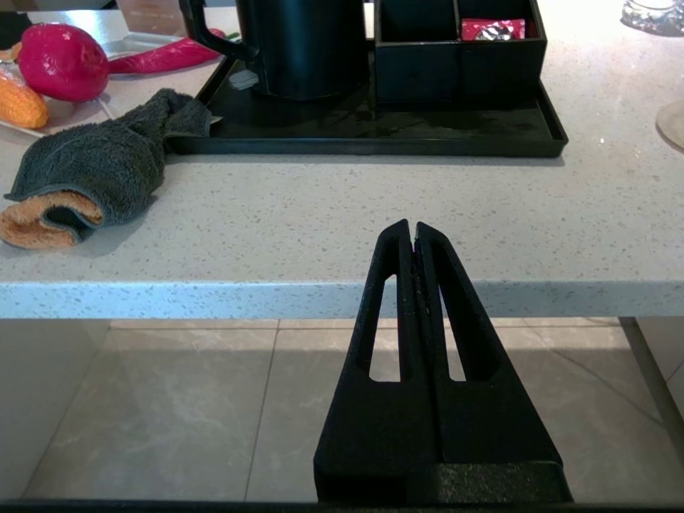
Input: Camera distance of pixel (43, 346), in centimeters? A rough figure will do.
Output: 129 cm
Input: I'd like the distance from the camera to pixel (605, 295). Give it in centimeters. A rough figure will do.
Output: 31 cm
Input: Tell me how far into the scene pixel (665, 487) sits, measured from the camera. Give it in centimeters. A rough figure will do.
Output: 104 cm
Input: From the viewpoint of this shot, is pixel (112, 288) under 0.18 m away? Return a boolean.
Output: false
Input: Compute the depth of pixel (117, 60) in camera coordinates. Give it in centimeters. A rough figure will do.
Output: 59 cm
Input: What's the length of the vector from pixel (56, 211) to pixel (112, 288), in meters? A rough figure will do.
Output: 0.08 m
